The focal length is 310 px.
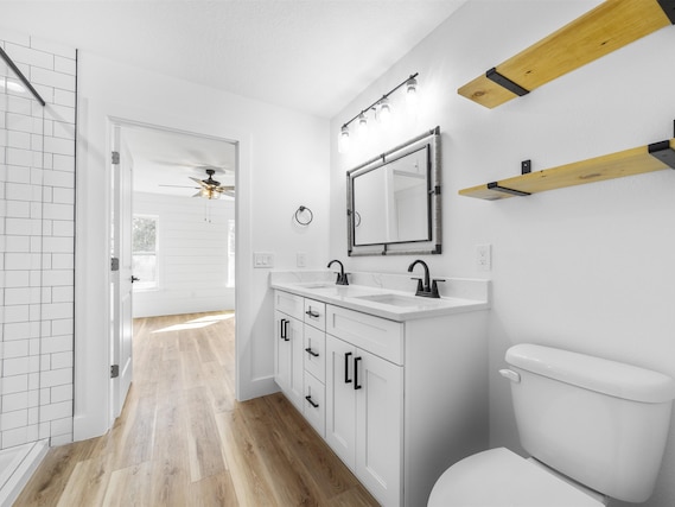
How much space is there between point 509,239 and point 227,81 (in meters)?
2.17

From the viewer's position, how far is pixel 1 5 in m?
1.64

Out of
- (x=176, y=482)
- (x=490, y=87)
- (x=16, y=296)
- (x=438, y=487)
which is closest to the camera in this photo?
(x=438, y=487)

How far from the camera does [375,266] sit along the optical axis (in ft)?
7.30

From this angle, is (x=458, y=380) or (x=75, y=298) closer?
(x=458, y=380)

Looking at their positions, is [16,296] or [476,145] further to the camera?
[16,296]

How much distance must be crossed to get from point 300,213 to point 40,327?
179 cm

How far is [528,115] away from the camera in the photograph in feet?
4.25

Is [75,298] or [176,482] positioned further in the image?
[75,298]

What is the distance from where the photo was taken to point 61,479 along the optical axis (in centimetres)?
157

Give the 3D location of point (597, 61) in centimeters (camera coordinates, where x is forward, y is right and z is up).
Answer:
(108, 93, 69)

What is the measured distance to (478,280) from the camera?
1483mm

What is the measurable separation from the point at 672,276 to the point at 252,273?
7.50 ft

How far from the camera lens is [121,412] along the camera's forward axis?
7.26 feet

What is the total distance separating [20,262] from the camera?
1.81m

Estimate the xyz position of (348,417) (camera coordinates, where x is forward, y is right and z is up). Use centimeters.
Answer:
(147, 5, -77)

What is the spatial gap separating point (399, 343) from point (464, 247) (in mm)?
696

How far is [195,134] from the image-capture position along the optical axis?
2.31m

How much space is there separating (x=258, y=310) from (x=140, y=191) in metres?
4.60

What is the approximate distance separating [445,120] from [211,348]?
3.47m

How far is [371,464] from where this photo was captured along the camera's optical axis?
4.31ft

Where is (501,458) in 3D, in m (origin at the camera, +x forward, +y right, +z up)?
(0.99, 0.53, -0.66)

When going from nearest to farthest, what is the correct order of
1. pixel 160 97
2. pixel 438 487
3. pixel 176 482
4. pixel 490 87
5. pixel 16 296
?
pixel 438 487 < pixel 490 87 < pixel 176 482 < pixel 16 296 < pixel 160 97
